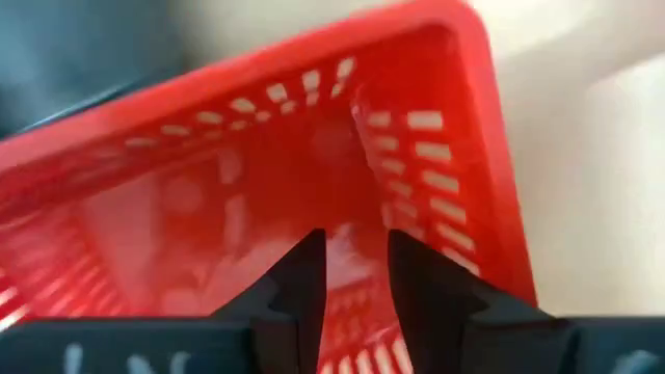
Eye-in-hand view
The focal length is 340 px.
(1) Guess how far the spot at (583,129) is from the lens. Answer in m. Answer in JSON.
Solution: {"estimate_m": 0.127}
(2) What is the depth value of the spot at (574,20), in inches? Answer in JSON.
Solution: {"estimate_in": 4.5}
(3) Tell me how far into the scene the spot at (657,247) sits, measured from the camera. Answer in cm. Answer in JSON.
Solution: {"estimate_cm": 14.0}
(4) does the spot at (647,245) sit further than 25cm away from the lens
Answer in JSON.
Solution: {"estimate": false}
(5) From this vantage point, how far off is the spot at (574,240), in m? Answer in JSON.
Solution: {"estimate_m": 0.140}
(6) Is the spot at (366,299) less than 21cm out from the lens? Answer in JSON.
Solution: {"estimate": true}
